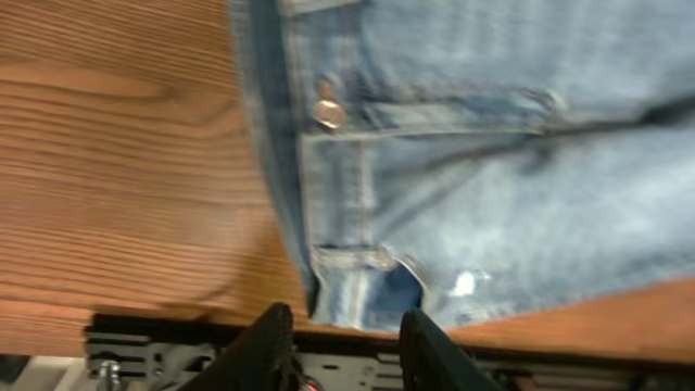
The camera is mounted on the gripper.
How far in front of the end effector tip, along its axis, is the denim at (489,204)? Report lengths in centimetres.
17.5 cm
Horizontally speaking, is the denim at (489,204) right of the tool tip?
yes
